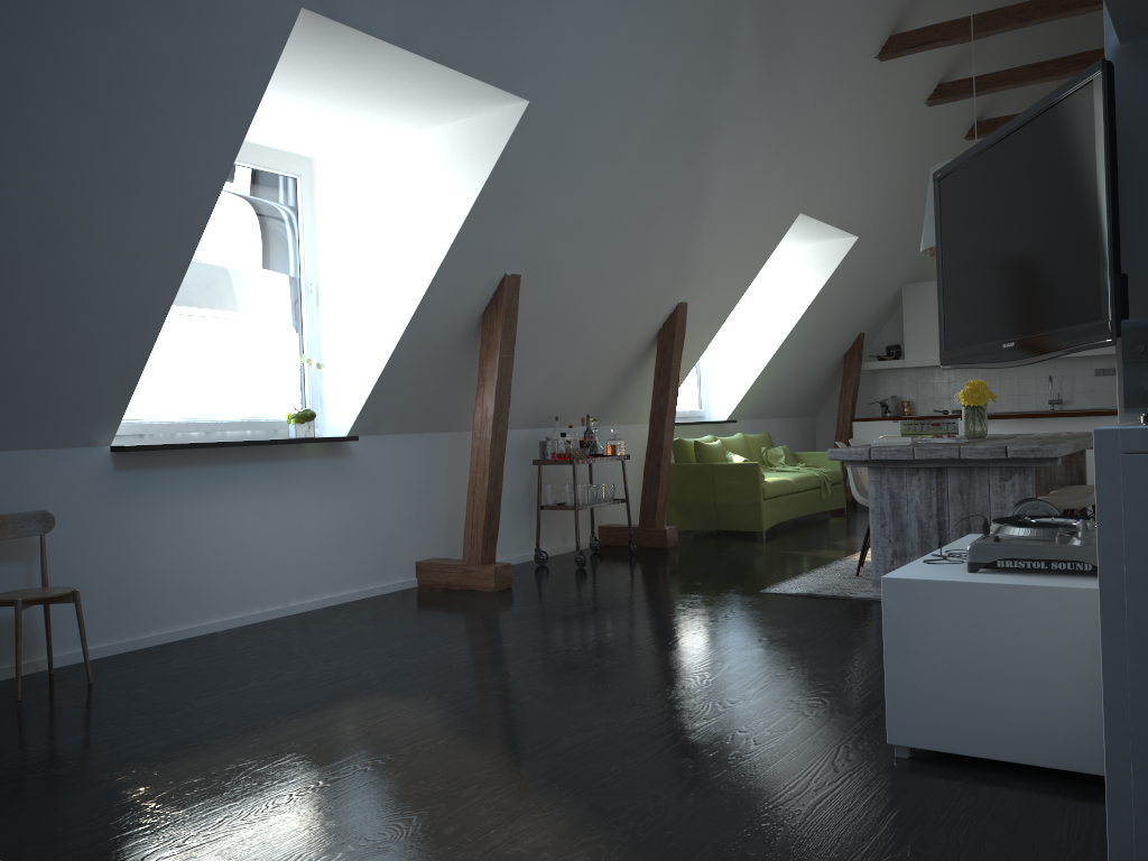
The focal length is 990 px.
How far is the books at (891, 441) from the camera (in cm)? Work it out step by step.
Edges: (872, 442), (912, 442)
Physical span: about 22.2 cm
Span in pixels = 912 - 872 = 40 px
Distance = focal length * physical span / span in pixels = 990 * 22.2 / 40 = 549.5 cm
